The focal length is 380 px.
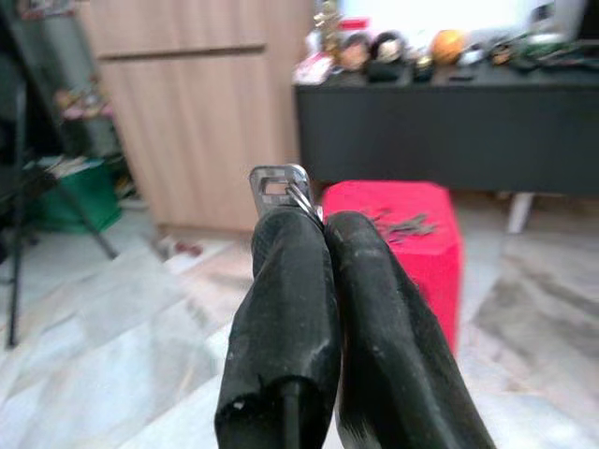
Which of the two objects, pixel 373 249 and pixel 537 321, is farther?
pixel 537 321

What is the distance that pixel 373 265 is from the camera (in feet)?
0.221

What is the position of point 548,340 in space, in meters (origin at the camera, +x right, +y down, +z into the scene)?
(0.652, 0.326, 0.978)

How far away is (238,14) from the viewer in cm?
97.3

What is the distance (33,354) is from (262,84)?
1010mm

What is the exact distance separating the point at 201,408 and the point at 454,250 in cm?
68.5

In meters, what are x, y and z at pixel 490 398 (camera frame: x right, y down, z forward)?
(0.443, 0.424, 0.866)

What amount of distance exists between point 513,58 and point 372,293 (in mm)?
1452

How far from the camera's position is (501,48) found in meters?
1.254

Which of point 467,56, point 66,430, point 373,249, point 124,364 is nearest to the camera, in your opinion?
point 373,249

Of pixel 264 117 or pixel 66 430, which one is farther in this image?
pixel 264 117

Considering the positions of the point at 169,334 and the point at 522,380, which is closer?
the point at 522,380

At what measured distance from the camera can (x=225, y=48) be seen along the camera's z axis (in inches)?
40.59

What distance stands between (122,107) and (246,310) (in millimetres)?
1349

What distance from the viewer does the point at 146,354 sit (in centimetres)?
103.6

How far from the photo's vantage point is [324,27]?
1.361 metres

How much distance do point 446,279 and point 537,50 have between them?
1.044 meters

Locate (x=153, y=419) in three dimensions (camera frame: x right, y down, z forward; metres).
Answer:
(-0.345, 0.478, 0.877)

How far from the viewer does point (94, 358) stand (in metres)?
1.032

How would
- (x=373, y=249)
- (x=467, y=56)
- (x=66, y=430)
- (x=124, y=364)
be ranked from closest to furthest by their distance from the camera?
(x=373, y=249) < (x=66, y=430) < (x=124, y=364) < (x=467, y=56)

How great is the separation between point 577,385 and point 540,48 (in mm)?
1059

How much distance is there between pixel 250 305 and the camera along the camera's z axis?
0.062 metres

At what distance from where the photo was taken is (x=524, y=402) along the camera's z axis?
2.805 ft
